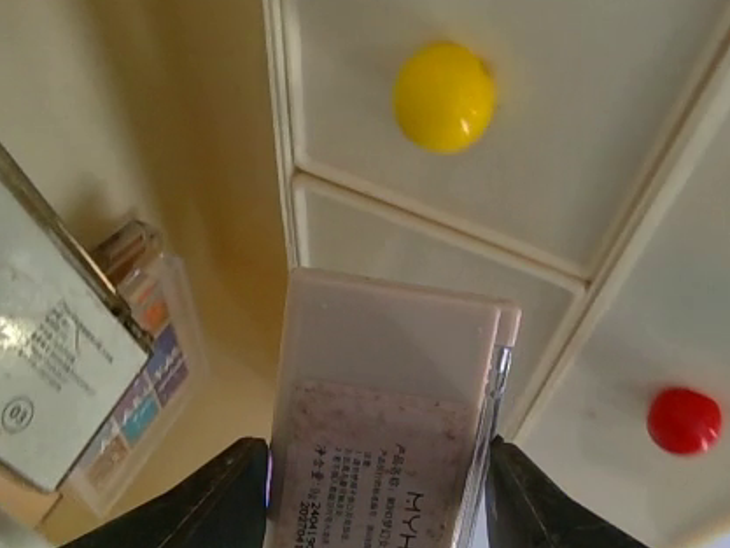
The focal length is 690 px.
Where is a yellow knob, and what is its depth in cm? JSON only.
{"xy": [445, 86], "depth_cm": 12.4}
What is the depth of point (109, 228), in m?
0.24
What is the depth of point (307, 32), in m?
0.13
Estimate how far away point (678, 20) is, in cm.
10.4
